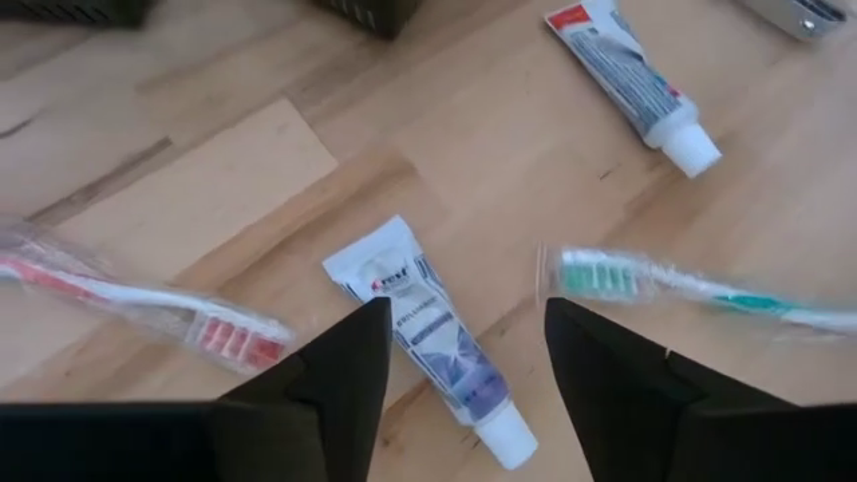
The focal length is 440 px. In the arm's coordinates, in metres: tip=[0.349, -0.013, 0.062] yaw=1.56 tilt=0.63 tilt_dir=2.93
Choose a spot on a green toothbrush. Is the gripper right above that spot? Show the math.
Green toothbrush: at (696, 289)
Spot straight below the gripper: (440, 334)
Error right in the image ~ 0.109 m
Error up in the image ~ 0.019 m
Image right, in the arm's axes = (cos(yaw), sin(yaw)) = (cos(1.56), sin(1.56)) = (0.011, 1.000)
Image up, in the arm's axes = (-sin(yaw), cos(yaw)) = (-1.000, 0.011)
Move = error right * image right + error up * image up = 0.109 * (0.011, 1.000) + 0.019 * (-1.000, 0.011) = (-0.018, 0.109) m
Goal = tip + move = (0.349, -0.013) + (-0.018, 0.109) = (0.331, 0.096) m
Distance to move = sqrt((-0.018)**2 + 0.109**2) = 0.110 m
Lined up (within 0.02 m)? 0.110 >= 0.02, so no
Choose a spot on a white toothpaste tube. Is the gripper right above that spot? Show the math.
White toothpaste tube: at (431, 339)
Spot straight below the gripper: (440, 334)
Error right in the image ~ -0.003 m
Error up in the image ~ -0.002 m
Image right, in the arm's axes = (cos(yaw), sin(yaw)) = (cos(1.56), sin(1.56)) = (0.011, 1.000)
Image up, in the arm's axes = (-sin(yaw), cos(yaw)) = (-1.000, 0.011)
Move = error right * image right + error up * image up = -0.003 * (0.011, 1.000) + (-0.002) * (-1.000, 0.011) = (0.002, -0.003) m
Goal = tip + move = (0.349, -0.013) + (0.002, -0.003) = (0.351, -0.016) m
Distance to move = sqrt(0.002**2 + (-0.003)**2) = 0.004 m
Lined up (within 0.02 m)? 0.004 < 0.02, so yes
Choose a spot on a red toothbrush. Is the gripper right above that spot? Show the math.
Red toothbrush: at (147, 301)
Spot straight below the gripper: (440, 334)
Error right in the image ~ -0.107 m
Error up in the image ~ 0.011 m
Image right, in the arm's axes = (cos(yaw), sin(yaw)) = (cos(1.56), sin(1.56)) = (0.011, 1.000)
Image up, in the arm's axes = (-sin(yaw), cos(yaw)) = (-1.000, 0.011)
Move = error right * image right + error up * image up = -0.107 * (0.011, 1.000) + 0.011 * (-1.000, 0.011) = (-0.012, -0.107) m
Goal = tip + move = (0.349, -0.013) + (-0.012, -0.107) = (0.337, -0.120) m
Distance to move = sqrt((-0.012)**2 + (-0.107)**2) = 0.108 m
Lined up (within 0.02 m)? 0.108 >= 0.02, so no
